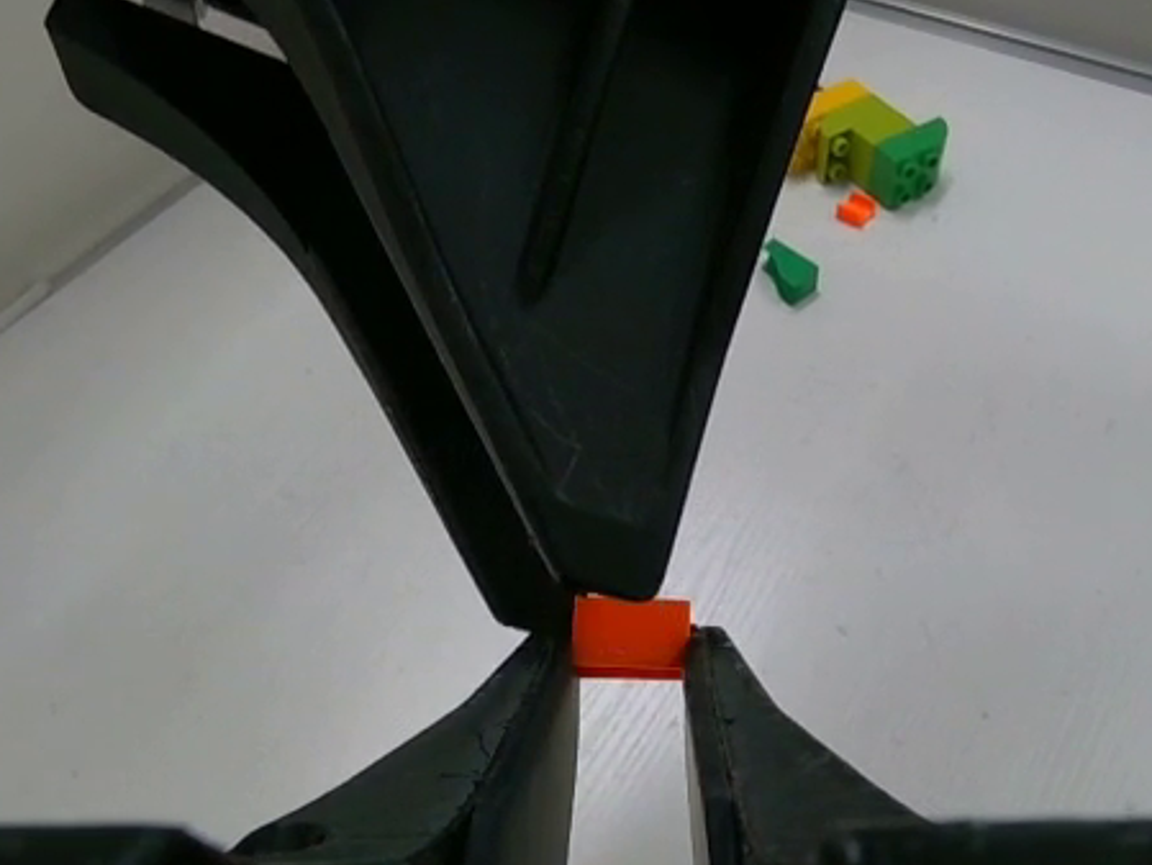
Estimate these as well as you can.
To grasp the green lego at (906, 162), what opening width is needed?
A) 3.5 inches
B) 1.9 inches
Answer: B)
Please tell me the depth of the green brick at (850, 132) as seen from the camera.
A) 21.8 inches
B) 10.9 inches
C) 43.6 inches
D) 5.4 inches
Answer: A)
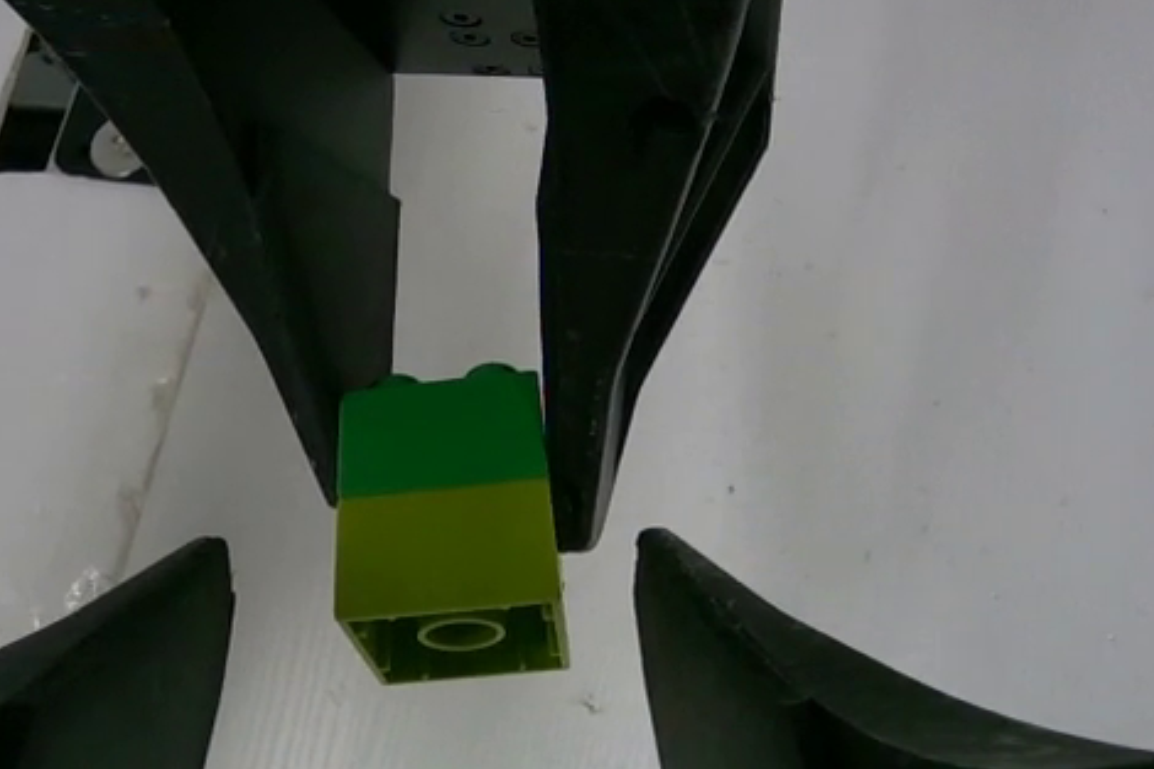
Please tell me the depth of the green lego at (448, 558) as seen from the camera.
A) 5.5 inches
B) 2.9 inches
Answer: A)
